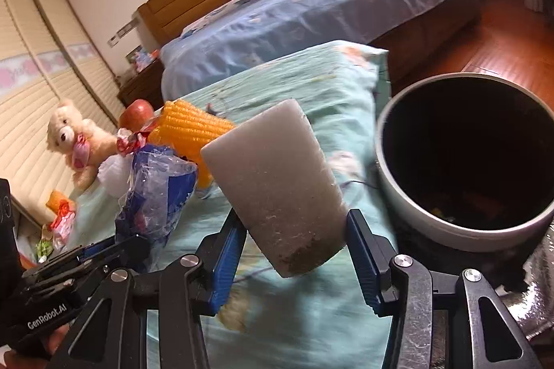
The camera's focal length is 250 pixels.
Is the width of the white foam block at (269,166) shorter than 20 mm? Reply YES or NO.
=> NO
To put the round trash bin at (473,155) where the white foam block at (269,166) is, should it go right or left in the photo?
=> left
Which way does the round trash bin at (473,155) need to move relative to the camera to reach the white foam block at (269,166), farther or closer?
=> closer
